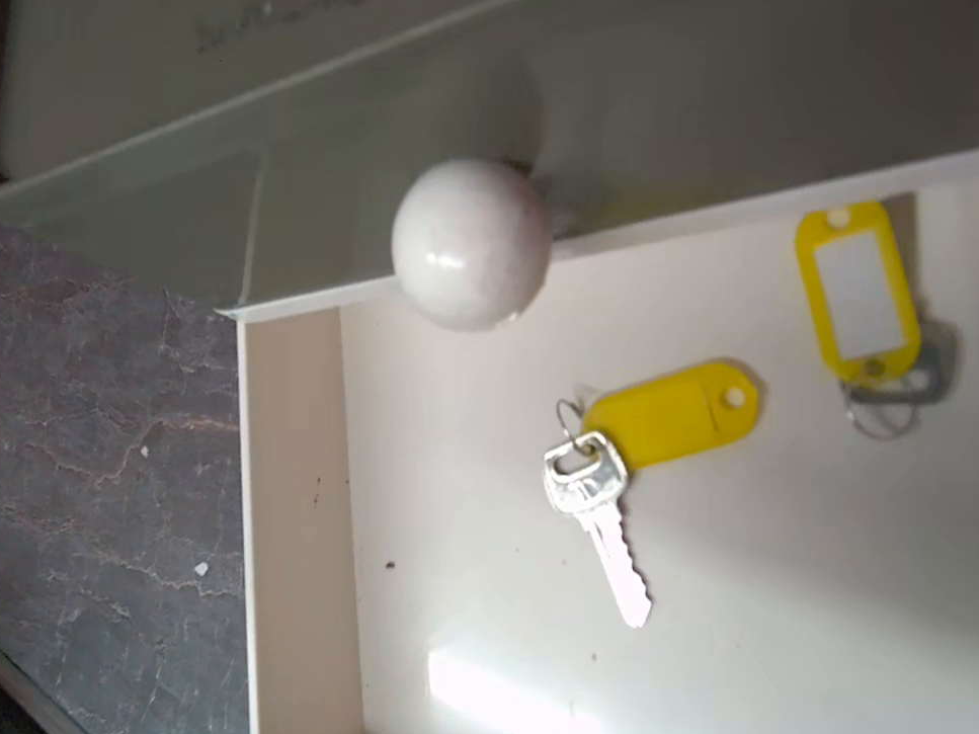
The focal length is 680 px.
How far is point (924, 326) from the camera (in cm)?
17.3
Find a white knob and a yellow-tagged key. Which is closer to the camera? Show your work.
White knob: at (472, 221), depth: about 11.3 cm
Yellow-tagged key: at (696, 410), depth: about 19.5 cm
Comparison: 11.3 < 19.5
Closer to the camera: white knob
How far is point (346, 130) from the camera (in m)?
0.108
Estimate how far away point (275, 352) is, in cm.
22.0
